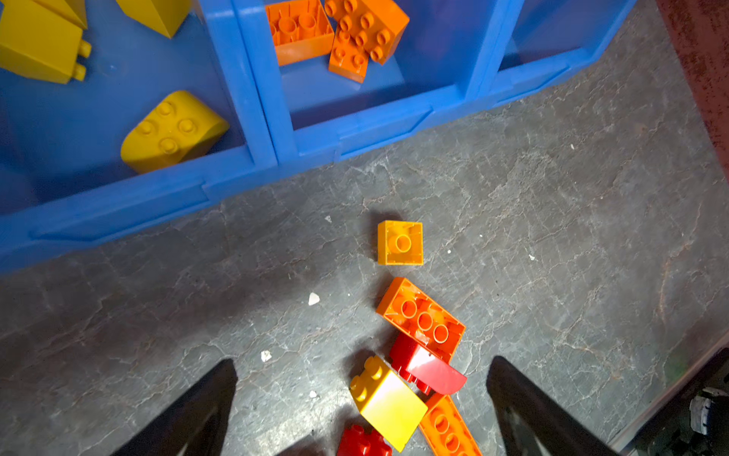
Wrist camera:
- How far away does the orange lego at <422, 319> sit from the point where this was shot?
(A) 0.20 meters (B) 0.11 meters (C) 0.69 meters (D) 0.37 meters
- A
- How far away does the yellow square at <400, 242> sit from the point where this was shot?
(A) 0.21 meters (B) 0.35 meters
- A
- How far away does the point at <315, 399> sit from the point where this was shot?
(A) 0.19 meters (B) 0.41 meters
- A
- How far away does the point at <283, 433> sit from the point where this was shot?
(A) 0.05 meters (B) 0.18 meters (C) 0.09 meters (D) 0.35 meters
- B
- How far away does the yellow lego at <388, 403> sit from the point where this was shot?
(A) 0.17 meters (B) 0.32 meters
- A
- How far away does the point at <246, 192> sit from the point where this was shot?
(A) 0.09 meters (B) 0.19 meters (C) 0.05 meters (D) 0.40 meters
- B
